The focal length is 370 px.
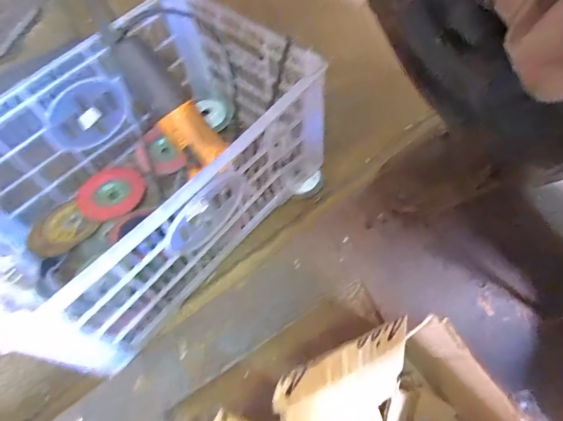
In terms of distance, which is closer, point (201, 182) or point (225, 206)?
point (201, 182)

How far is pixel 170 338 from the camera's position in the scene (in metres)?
0.469

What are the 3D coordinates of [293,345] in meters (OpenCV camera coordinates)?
(0.015, 0.170, 0.468)

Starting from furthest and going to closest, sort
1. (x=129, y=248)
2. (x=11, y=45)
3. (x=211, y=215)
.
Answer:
1. (x=11, y=45)
2. (x=211, y=215)
3. (x=129, y=248)

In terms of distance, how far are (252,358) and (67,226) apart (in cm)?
32.6

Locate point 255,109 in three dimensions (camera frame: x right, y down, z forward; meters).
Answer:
(-0.041, -0.158, 0.580)

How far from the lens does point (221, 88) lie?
0.609m

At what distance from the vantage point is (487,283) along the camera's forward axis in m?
0.489

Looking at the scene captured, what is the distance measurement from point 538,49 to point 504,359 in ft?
1.329

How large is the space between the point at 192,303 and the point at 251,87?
31.8 cm

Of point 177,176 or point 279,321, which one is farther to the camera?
point 177,176

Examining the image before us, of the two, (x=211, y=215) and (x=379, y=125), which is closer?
(x=211, y=215)

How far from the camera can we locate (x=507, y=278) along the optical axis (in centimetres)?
49.0

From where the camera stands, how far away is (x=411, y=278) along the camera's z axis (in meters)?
0.500

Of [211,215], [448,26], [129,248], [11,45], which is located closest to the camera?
[448,26]

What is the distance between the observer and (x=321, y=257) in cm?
51.4

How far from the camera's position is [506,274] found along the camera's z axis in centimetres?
49.1

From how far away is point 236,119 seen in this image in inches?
24.76

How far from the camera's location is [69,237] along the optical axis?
0.526m

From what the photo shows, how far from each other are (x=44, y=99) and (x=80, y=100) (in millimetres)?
42

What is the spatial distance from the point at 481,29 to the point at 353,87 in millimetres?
432

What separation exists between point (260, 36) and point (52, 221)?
1.298 ft

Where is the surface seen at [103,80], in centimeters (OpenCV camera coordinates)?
(-24.0, -17.5, 49.8)
